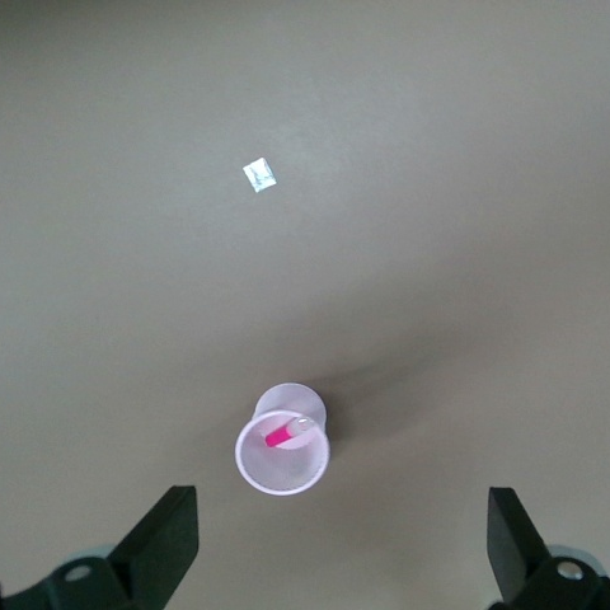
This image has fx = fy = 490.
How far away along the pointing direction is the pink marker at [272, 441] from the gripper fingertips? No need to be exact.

About 0.39m along the axis.

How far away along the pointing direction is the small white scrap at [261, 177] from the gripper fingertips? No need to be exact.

About 0.38m along the axis.

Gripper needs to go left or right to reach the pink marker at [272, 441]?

Hmm, left.

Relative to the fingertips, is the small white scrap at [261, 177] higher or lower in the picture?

The small white scrap at [261, 177] is higher in the picture.

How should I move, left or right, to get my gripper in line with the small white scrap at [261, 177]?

left

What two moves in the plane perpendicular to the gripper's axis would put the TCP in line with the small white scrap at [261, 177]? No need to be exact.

It's 0.11m left and 0.17m up.

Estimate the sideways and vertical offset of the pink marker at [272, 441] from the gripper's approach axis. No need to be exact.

Move 0.11m left and 0.12m down.

